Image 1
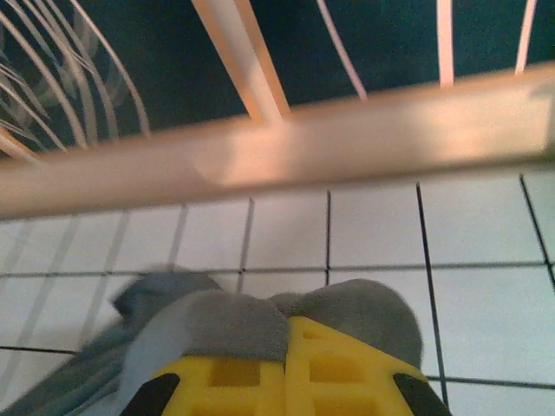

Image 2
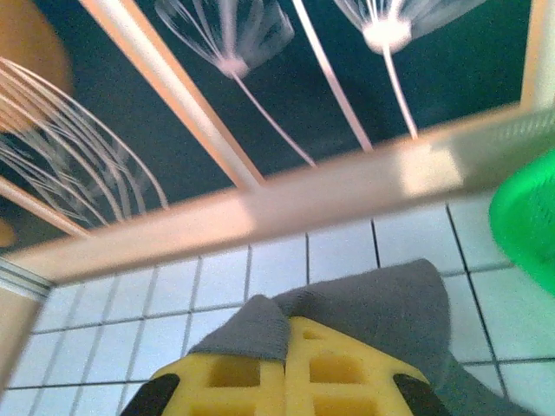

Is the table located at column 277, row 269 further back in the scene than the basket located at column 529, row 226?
yes

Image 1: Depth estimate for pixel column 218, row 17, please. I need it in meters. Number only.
0.266

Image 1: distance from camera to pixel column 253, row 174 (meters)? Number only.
0.434

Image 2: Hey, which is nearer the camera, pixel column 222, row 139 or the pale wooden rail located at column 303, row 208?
pixel column 222, row 139

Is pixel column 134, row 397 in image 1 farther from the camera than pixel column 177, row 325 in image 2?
no

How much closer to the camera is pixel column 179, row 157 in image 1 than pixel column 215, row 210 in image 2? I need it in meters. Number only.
0.112

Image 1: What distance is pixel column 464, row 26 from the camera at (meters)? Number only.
0.255

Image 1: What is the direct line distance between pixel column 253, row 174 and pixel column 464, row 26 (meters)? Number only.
0.265

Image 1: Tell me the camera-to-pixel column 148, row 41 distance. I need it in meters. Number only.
0.291

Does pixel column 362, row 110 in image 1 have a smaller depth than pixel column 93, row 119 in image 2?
yes

